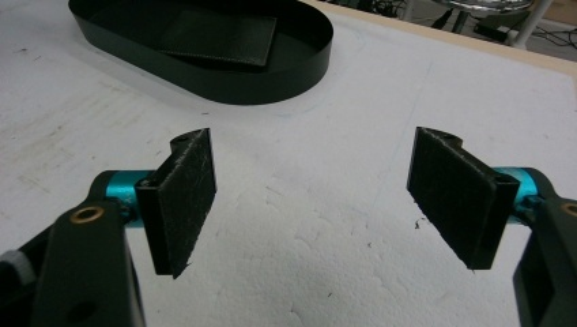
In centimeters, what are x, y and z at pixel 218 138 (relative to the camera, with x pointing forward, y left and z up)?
(22.1, 5.2, 1.8)

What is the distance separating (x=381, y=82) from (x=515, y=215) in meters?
0.21

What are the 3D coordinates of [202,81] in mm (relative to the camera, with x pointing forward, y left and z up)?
(238, 69, 66)

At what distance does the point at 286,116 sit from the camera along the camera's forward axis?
238 millimetres

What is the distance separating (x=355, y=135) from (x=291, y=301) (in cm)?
13.0

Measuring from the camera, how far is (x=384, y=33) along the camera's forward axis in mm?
335

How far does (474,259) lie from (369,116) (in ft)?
0.57

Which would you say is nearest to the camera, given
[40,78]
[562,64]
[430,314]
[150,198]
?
[150,198]

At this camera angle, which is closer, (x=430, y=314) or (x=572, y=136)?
(x=430, y=314)

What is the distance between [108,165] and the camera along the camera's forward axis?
0.20 metres

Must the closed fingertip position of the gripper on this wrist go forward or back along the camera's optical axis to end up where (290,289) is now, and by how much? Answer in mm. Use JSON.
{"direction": "forward", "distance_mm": 38}

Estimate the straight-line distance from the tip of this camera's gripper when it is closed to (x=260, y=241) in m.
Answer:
0.07

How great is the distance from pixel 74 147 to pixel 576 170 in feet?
1.17

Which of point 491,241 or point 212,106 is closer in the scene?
point 491,241

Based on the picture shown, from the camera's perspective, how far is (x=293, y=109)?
0.24m

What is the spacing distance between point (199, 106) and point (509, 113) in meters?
0.26

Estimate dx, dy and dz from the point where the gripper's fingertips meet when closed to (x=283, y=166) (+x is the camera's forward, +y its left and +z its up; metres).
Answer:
(0.092, 0.012, 0.004)

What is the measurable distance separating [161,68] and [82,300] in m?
0.25

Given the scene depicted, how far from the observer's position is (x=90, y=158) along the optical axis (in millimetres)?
206

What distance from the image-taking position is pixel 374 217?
0.588ft

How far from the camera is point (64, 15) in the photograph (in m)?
0.35

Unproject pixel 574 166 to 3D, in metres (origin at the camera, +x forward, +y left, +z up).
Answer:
(0.210, -0.204, -0.003)

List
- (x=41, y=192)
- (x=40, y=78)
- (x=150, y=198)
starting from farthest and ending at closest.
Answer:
(x=40, y=78), (x=41, y=192), (x=150, y=198)

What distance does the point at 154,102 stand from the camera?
247 millimetres

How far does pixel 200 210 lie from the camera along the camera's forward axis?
9.8cm

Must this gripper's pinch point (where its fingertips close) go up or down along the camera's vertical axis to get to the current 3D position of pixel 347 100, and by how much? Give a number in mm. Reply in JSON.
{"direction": "up", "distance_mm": 60}

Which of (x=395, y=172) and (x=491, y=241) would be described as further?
(x=395, y=172)
